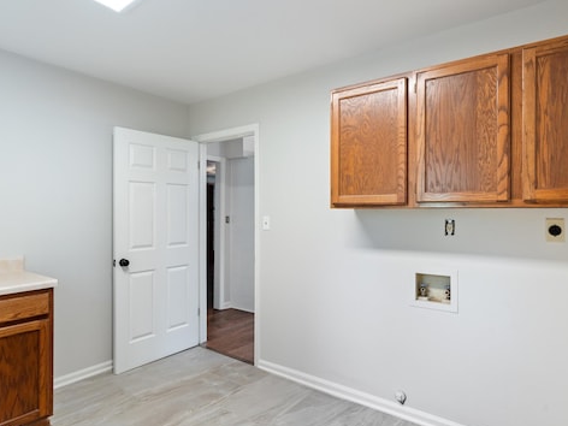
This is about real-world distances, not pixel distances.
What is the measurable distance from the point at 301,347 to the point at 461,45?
8.01 feet

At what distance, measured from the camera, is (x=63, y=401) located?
2.76 metres

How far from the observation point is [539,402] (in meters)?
1.91

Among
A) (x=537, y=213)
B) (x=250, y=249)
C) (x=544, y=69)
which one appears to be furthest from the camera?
(x=250, y=249)

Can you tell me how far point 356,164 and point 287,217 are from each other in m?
0.97

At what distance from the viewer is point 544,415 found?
6.22ft

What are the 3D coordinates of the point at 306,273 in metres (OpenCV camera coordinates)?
(0.18, 0.48, 2.95)

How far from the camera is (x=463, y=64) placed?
5.97 ft

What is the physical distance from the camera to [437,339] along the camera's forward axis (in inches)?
89.2

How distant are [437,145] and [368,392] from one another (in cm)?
177

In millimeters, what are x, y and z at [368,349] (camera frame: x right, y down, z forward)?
(599, 955, 2583)

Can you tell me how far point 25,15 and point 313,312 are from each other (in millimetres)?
2672

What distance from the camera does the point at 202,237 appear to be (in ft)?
12.7

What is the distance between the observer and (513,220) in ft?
6.44

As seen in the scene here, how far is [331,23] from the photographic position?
2.16 m

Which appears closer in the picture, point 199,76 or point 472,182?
point 472,182

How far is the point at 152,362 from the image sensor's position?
11.2ft

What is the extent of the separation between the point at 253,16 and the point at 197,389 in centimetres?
264

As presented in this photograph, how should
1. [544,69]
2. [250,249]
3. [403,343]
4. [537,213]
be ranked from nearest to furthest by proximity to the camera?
[544,69]
[537,213]
[403,343]
[250,249]

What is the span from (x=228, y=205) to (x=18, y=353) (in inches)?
127

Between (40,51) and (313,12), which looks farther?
(40,51)

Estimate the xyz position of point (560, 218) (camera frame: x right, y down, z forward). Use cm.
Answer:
(144, 3, 183)

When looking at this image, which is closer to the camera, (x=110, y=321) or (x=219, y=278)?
(x=110, y=321)
